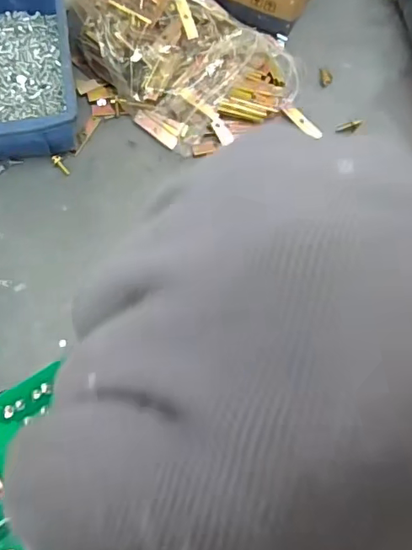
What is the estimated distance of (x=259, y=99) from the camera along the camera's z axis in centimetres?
39.4

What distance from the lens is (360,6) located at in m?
0.451

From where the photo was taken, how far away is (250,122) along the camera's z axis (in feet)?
1.279

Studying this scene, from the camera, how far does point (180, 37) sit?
37.7cm

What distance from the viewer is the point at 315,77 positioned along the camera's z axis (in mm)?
417

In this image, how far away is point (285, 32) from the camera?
418mm

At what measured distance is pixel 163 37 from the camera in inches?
14.54

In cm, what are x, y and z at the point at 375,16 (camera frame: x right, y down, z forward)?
(14.8, -23.3, 44.8)

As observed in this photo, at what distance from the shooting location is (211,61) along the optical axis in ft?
1.230

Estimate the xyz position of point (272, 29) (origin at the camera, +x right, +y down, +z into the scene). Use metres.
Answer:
(0.056, -0.212, 0.418)

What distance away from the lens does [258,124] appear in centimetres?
39.0
